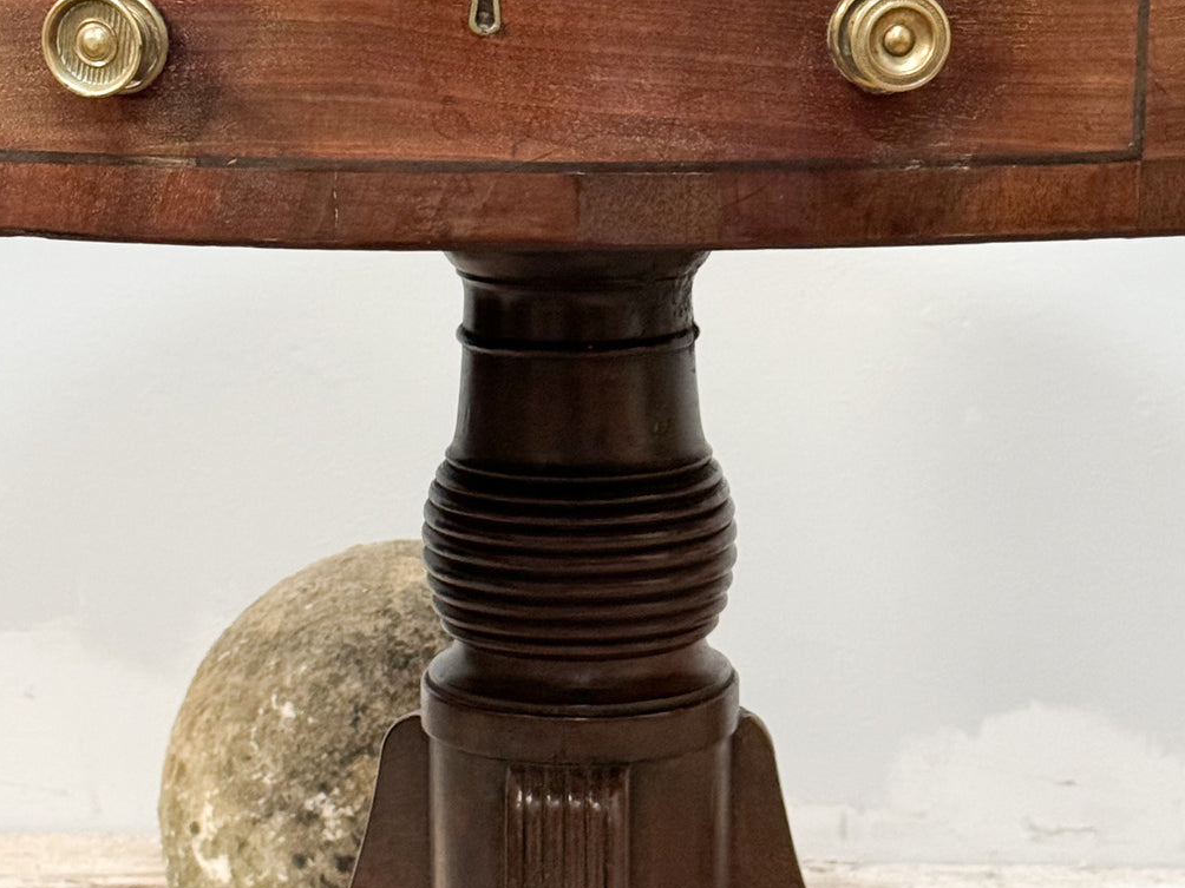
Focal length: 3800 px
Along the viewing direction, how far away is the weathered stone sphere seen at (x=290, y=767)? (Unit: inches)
Around 70.1in.

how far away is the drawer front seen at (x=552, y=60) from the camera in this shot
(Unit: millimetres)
Around 1160mm.

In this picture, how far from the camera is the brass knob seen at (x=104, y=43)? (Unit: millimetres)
Around 1168mm.

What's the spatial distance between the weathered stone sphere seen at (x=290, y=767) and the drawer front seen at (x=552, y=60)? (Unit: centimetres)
Around 68.3cm.

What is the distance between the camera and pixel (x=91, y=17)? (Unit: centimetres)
Around 117.2cm.

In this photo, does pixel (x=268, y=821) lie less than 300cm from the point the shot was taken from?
Yes.

